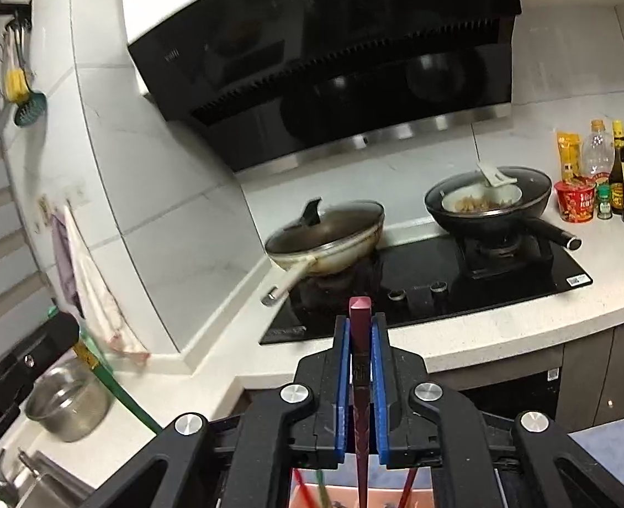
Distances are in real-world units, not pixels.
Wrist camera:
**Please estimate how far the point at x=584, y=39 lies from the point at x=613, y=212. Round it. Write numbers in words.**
Fifty-nine centimetres

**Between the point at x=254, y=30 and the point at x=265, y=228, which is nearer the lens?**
The point at x=254, y=30

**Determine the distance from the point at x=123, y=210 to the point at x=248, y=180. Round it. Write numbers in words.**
Fifty-three centimetres

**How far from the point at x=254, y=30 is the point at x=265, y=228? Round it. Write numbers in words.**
Seventy-three centimetres

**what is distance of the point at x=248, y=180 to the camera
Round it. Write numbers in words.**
One hundred fifteen centimetres

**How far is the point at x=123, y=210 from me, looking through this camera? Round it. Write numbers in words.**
Sixty-nine centimetres

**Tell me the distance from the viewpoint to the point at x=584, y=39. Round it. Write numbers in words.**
Sixty-eight centimetres

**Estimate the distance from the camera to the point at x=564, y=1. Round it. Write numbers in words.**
Sixty-two centimetres

